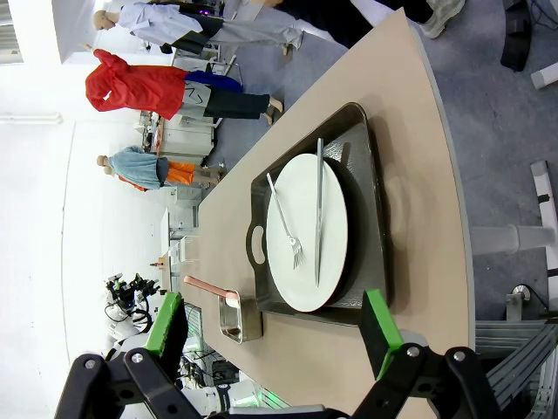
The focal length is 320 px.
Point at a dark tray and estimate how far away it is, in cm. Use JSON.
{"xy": [350, 150], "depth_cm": 44.0}
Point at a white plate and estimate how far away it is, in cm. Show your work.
Pixel: (297, 181)
Edge pixels: (306, 154), (306, 311)
Size in pixels = 311 - 154 = 157 px
Real size ≈ 25.3 cm
Depth = focal length * real size / size in pixels = 320 * 25.3 / 157 = 51.6 cm
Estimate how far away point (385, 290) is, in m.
0.34
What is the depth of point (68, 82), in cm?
366.4
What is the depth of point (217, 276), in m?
1.06
